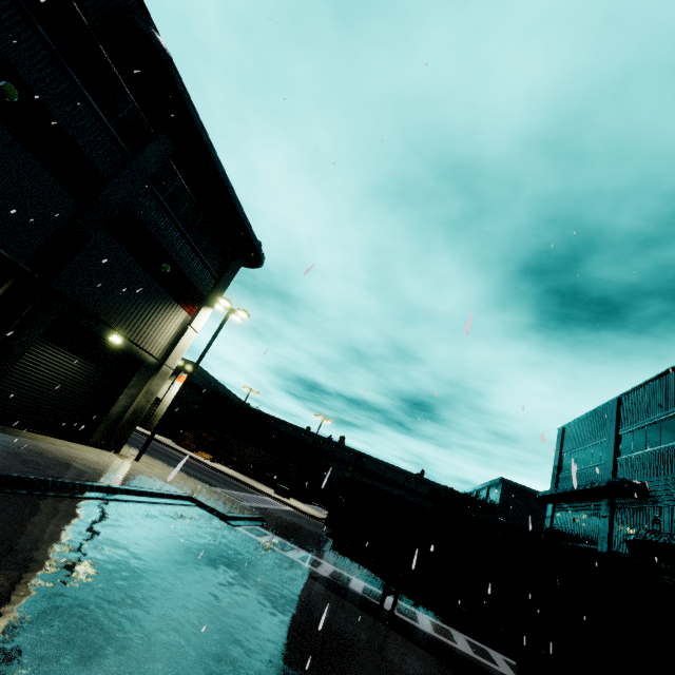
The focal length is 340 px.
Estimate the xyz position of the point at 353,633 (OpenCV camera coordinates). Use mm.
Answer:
(419, 7574, 8641)

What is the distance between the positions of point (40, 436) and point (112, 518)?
7.25 metres

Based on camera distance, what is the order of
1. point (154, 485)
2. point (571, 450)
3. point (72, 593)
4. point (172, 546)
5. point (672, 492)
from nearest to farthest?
point (72, 593), point (172, 546), point (154, 485), point (672, 492), point (571, 450)

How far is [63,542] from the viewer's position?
6.52 meters

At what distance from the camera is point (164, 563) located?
300 inches

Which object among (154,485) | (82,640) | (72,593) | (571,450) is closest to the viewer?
(82,640)

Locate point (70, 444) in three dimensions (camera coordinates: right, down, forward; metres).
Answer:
(-11.26, 4.51, 14.22)

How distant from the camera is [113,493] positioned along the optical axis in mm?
10797

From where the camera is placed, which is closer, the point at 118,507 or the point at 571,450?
the point at 118,507

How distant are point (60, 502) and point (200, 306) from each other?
42.6 feet

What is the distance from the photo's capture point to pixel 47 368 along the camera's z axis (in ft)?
44.2

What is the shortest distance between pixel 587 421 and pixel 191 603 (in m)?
28.8

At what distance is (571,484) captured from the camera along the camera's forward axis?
2502cm

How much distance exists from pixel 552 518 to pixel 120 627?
100 feet

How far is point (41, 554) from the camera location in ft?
19.0

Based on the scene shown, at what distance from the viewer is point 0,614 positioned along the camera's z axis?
4.12m

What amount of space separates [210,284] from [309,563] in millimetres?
15475

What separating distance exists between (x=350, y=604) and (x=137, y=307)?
15.1 meters

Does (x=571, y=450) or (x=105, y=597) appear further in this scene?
(x=571, y=450)

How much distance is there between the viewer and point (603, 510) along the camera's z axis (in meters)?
19.8

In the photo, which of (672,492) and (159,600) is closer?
(159,600)

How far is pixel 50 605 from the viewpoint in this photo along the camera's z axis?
4645mm

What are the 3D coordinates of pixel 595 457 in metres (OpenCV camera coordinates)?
(17.68, 8.21, 23.14)
